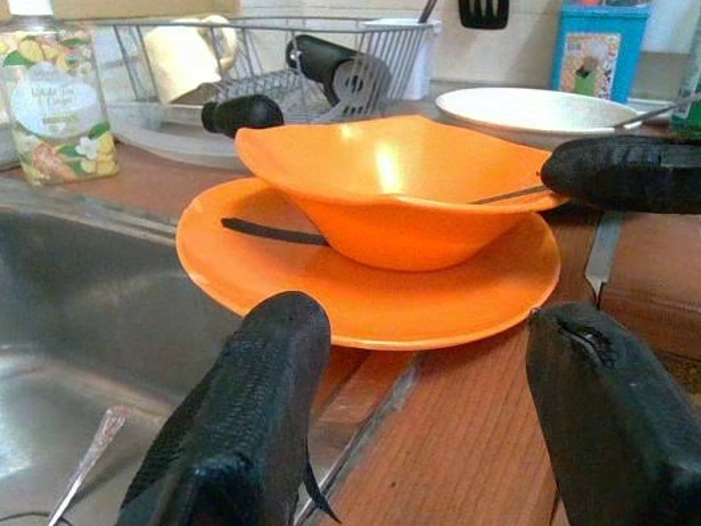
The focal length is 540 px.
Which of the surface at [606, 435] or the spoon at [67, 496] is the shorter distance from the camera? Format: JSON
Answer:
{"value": "surface at [606, 435]"}
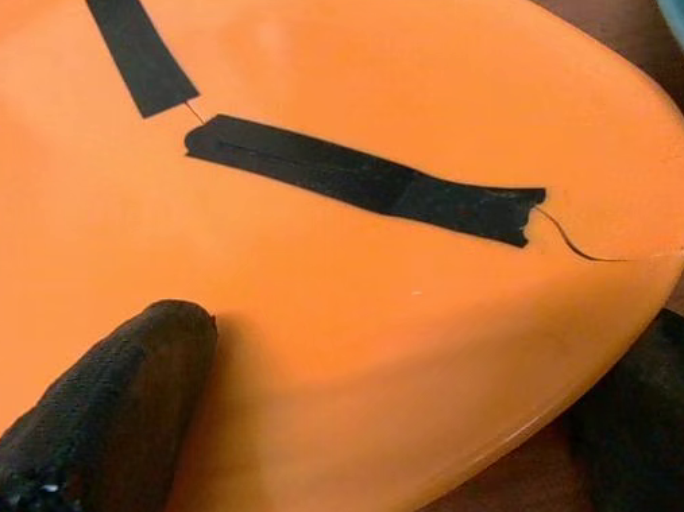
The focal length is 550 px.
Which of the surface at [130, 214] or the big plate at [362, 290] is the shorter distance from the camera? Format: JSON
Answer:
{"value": "big plate at [362, 290]"}
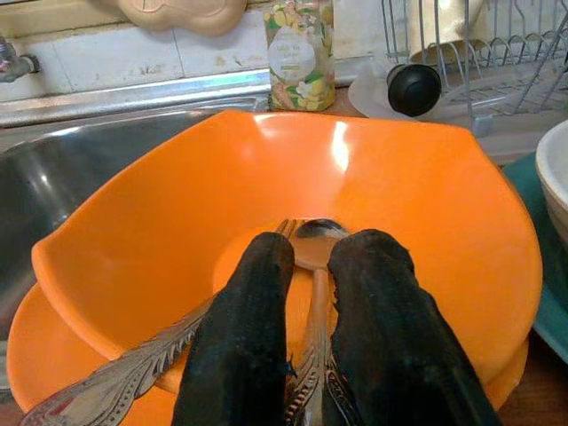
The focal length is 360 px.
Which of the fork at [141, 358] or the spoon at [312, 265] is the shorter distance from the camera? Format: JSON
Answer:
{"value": "fork"}
